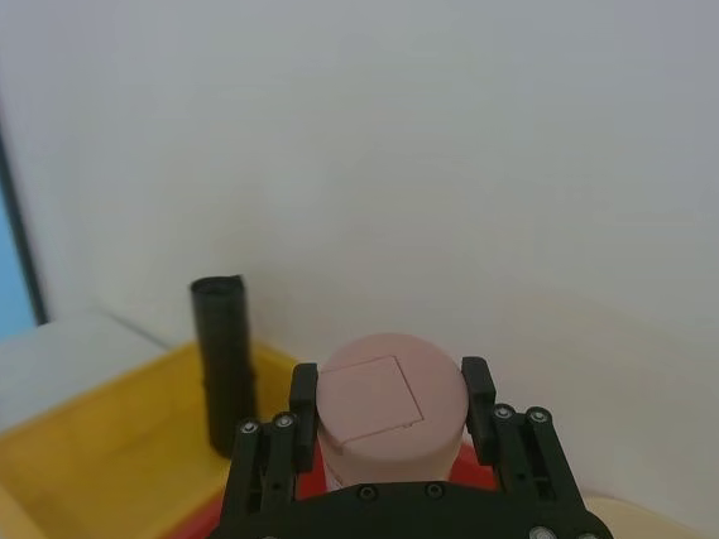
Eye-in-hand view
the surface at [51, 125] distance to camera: 26 in.
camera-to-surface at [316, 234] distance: 16 in.
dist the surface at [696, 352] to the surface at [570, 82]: 6 in.
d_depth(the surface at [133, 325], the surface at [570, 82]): 16 in.
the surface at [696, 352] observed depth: 11 in.
